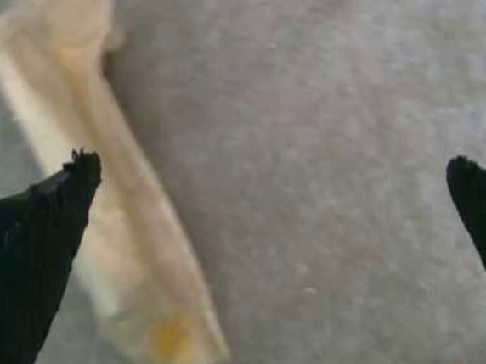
Q: What is the distance between the camera and pixel (298, 326) in cm? Just the number.
A: 25.5
Q: Estimate the depth separation of pixel (378, 29) relative to pixel (230, 229). Measure in cm. Just the number.
A: 4.6
Q: Figure out whether pixel (158, 271) or pixel (286, 261) is nearer the camera.
A: pixel (158, 271)
Q: how far apart pixel (298, 326) and pixel (378, 29)
Measure in cm. Just the number.
A: 17.7
Q: What's the as-the-crow-flies distance from pixel (6, 0) to pixel (286, 261) in cm? Just the number.
A: 23.3
Q: what's the real distance pixel (230, 229) to pixel (146, 17)
Measure in cm. Just the number.
A: 12.9
Q: Camera-to-pixel (146, 17) range in cm? Just the number.
A: 29.1
Q: Range to pixel (6, 0) in cm? Just the number.
A: 28.2
